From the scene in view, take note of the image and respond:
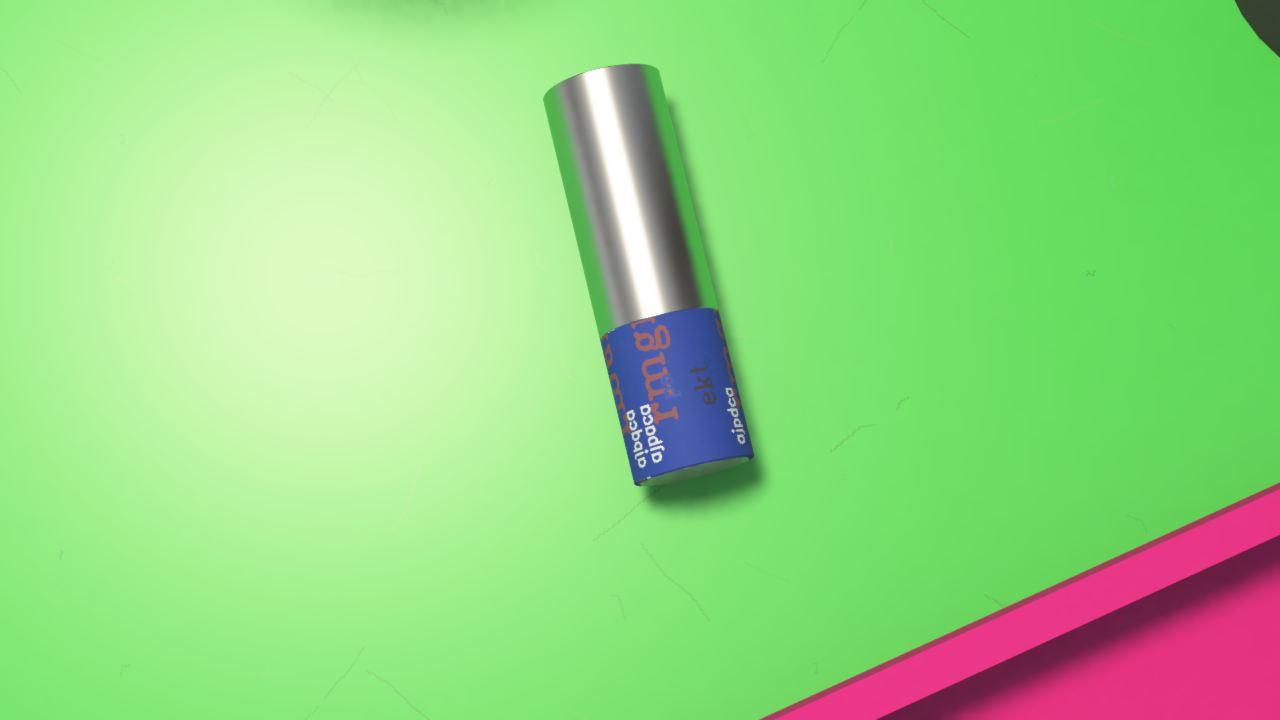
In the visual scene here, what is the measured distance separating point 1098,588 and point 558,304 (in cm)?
10.5

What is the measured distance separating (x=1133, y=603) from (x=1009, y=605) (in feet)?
0.07

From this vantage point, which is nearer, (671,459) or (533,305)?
(671,459)

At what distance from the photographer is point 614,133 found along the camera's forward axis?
13.32 inches

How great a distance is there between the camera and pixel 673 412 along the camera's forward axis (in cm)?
33.1

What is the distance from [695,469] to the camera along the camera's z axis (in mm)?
335

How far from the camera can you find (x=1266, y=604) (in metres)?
0.34

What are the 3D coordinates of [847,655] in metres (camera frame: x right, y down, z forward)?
(0.036, 0.051, 0.345)

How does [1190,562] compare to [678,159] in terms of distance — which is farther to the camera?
[678,159]

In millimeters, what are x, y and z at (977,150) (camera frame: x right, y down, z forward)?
(61, -38, 360)

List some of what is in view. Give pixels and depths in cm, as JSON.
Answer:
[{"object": "battery", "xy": [647, 275], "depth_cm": 33.5}]

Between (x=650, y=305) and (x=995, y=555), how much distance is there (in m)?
0.07

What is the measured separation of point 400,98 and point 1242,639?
0.575ft

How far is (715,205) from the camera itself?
0.36 meters

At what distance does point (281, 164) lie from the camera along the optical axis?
1.178 ft

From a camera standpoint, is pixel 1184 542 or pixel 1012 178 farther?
pixel 1012 178

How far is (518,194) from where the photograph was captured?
358 millimetres

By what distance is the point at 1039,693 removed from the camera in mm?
341
